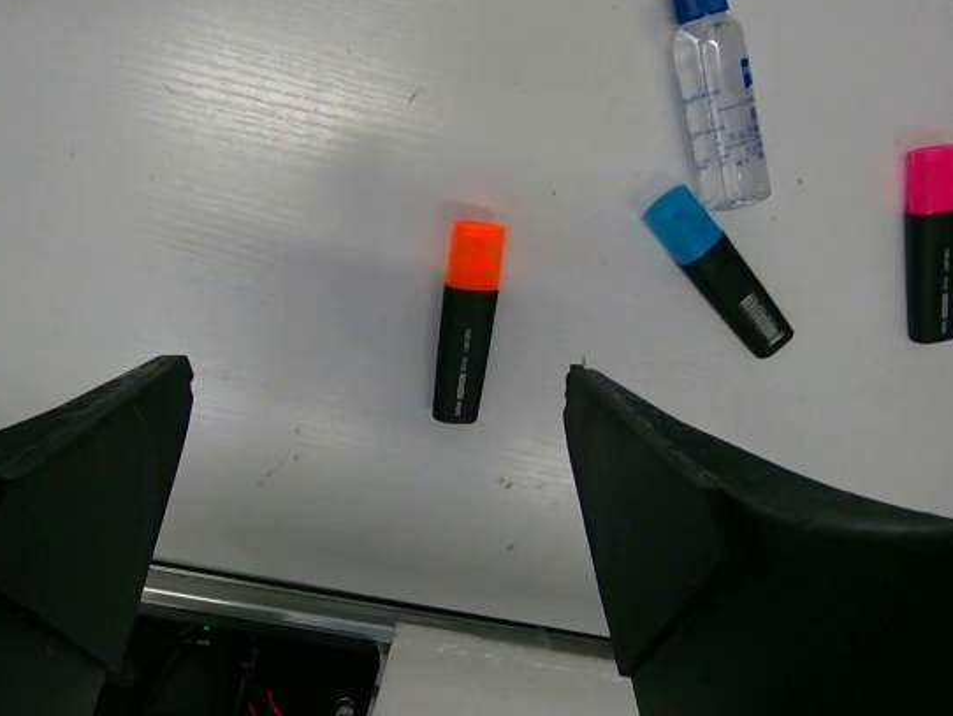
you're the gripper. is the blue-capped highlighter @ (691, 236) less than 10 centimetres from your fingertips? No
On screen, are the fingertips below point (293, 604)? No.
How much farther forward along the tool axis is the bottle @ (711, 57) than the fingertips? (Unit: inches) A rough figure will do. I'd say 8 inches.
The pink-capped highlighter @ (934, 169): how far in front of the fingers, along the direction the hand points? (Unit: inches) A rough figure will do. 8 inches ahead.
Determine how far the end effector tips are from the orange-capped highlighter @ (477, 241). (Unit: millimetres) Around 201 millimetres to the orange-capped highlighter @ (477, 241).
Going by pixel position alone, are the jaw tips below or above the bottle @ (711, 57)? In the image, the jaw tips are below the bottle @ (711, 57).
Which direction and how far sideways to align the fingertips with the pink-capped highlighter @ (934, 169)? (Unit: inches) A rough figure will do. 11 inches right to line up with the pink-capped highlighter @ (934, 169).
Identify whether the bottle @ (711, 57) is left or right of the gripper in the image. Confirmed: right.
